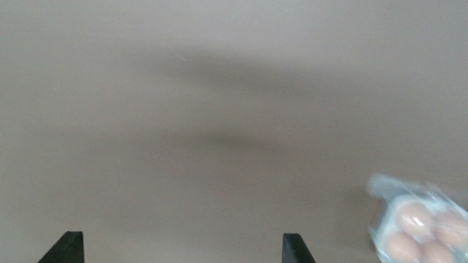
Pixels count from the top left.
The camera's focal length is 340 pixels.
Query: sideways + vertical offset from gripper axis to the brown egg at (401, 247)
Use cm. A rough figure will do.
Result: right by 26 cm / down by 14 cm
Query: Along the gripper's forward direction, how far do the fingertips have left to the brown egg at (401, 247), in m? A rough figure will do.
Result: about 0.26 m
